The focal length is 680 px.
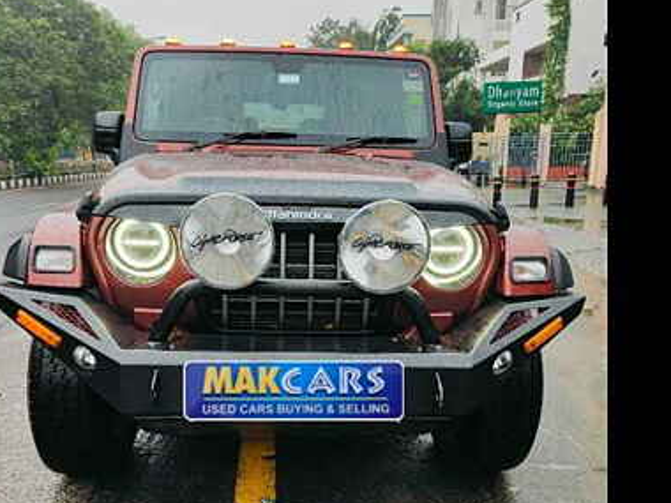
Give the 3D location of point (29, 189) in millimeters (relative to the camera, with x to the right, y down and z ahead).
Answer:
(-12219, -2477, 26792)

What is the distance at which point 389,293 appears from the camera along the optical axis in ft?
7.17

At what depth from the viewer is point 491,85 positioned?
16384mm

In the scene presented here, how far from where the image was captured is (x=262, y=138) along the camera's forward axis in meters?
3.24

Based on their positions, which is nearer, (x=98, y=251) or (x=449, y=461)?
(x=98, y=251)

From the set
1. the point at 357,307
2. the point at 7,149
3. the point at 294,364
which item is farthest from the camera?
the point at 7,149

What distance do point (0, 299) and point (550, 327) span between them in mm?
1768

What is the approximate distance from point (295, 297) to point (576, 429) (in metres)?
2.02

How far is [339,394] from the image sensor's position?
2022 mm

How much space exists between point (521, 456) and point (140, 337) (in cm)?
154

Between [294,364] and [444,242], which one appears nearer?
[294,364]

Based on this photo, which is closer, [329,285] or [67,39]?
[329,285]

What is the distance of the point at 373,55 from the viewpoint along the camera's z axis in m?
3.60

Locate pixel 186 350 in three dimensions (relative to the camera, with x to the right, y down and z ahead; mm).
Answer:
(-453, 300, 2038)

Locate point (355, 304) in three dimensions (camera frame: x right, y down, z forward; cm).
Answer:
(7, 18, 235)

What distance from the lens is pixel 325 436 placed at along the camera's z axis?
2.13 m

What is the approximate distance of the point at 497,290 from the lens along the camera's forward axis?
7.99ft

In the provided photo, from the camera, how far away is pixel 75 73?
31033 millimetres

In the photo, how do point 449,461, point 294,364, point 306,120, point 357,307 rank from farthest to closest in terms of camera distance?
point 306,120 > point 449,461 > point 357,307 > point 294,364

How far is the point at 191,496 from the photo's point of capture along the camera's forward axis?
99.8 inches

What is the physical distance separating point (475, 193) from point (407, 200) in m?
0.45

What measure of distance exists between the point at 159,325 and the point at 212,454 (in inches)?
41.2

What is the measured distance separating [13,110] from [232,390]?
30034 millimetres
